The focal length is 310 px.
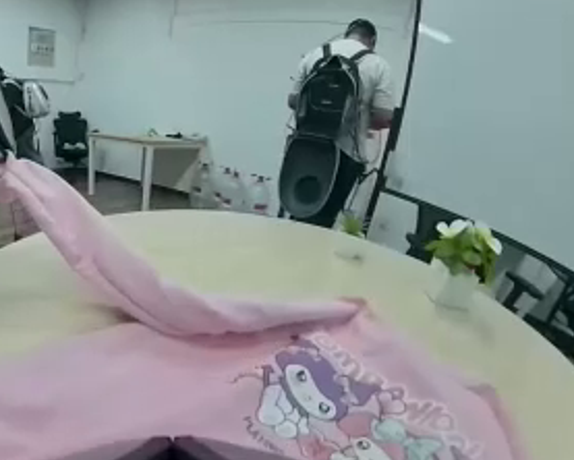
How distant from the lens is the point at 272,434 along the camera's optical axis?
0.192 metres

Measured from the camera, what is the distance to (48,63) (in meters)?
3.520

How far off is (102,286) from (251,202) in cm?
308.3

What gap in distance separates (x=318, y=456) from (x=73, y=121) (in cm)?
514.9

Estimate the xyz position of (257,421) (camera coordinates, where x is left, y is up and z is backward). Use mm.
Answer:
(13, -134, -198)

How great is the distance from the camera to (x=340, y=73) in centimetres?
161.0

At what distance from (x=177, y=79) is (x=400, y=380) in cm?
408.6

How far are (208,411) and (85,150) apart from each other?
187.85 inches

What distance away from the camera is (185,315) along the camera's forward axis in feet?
0.878

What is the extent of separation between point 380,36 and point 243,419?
3.422 m

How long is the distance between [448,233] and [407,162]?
2.514ft

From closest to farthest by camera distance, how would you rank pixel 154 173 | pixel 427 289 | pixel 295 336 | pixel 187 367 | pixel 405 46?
pixel 187 367 < pixel 295 336 < pixel 427 289 < pixel 405 46 < pixel 154 173

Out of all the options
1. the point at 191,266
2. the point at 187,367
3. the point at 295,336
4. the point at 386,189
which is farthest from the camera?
the point at 386,189

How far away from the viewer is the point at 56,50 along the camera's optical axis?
3585 mm

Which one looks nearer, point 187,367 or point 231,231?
point 187,367

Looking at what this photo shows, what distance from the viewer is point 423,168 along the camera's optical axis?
3.938 feet

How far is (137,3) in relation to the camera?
3.550 m

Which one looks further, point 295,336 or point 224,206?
point 224,206

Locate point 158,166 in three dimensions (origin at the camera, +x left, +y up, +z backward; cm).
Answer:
(165.1, 89.3, -393.5)

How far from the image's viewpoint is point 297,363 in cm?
26.4

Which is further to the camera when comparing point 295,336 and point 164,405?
point 295,336

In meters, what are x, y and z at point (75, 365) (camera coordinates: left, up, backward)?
(0.158, -0.104, -0.185)

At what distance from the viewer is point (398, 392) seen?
289mm
